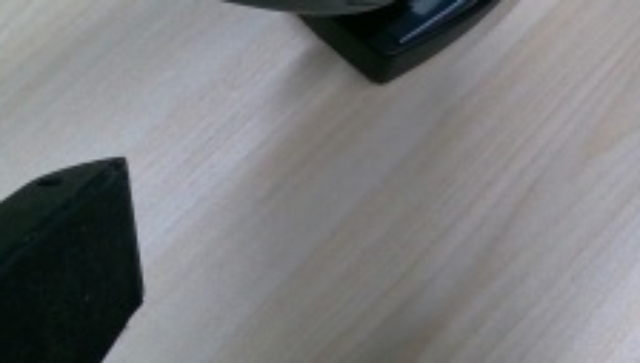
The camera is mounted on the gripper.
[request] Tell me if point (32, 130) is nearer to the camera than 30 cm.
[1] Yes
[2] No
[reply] 1
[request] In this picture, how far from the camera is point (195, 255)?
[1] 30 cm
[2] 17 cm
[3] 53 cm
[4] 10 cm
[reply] 2
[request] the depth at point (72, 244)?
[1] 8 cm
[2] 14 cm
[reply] 1
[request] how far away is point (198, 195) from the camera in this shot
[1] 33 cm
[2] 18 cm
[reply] 2
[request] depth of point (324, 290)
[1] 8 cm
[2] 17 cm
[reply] 2
